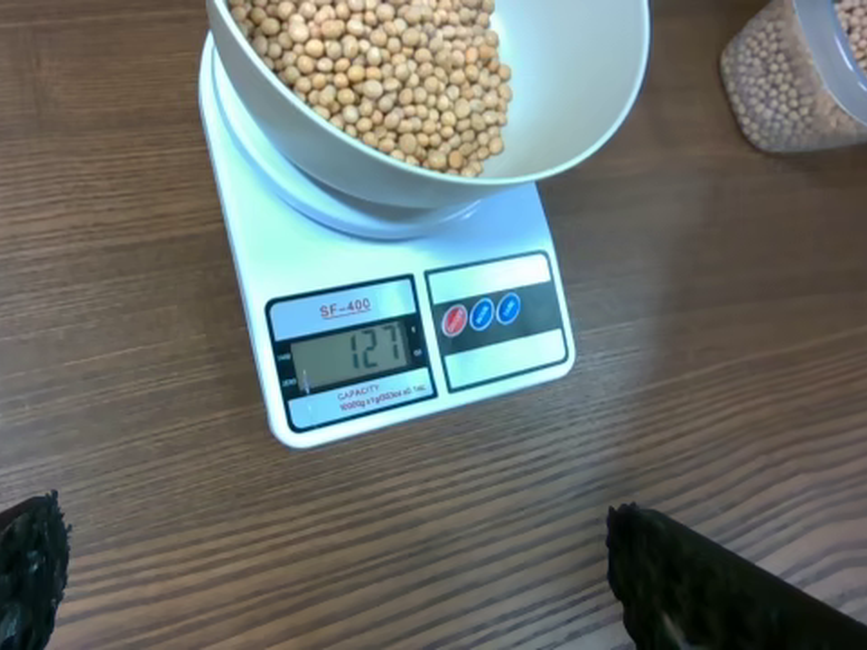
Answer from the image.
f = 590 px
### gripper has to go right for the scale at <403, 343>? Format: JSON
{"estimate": true}

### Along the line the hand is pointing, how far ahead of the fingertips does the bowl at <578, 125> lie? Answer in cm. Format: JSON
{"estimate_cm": 16.0}

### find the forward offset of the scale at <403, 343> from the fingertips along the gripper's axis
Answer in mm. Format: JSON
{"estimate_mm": 156}

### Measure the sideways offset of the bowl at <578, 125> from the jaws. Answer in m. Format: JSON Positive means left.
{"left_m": -0.086}

